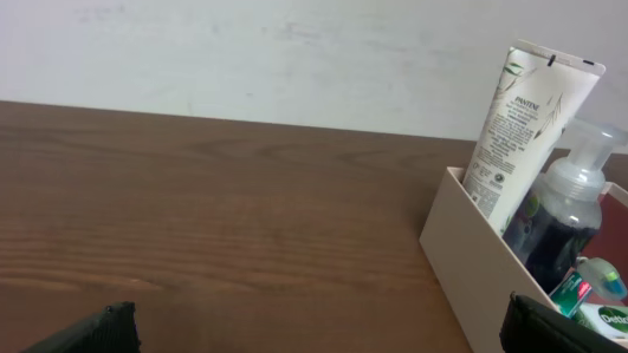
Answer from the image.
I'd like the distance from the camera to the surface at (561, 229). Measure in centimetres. 31.0 cm from the camera.
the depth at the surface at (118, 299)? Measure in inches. Close to 11.3 in.
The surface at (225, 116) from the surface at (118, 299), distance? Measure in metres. Approximately 0.370 m.
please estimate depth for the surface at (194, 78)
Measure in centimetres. I'd say 57.1 cm.
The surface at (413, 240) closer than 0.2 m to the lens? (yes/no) no
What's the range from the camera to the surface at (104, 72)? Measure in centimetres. I'd say 55.1 cm.
